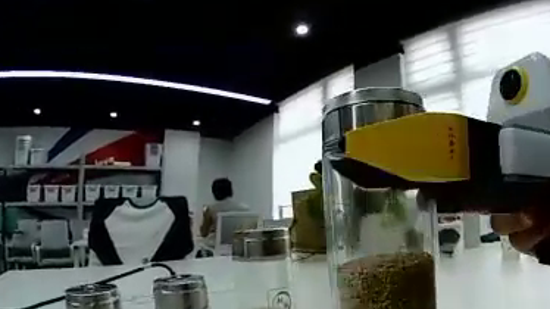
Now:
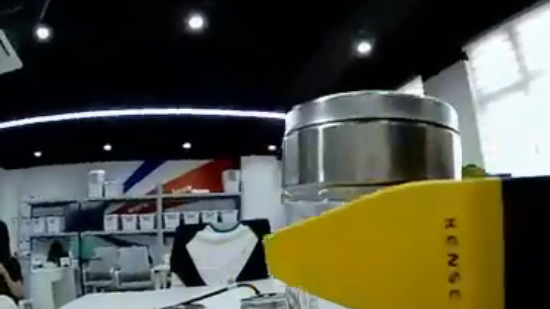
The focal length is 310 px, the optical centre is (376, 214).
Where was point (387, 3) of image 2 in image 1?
out of view
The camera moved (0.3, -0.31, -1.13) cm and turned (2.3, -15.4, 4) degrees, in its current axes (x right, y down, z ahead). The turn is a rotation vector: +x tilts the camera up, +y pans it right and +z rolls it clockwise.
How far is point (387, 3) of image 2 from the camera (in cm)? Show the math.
Match in image 1: out of view, so can't triangulate
Depth: about 235.7 cm
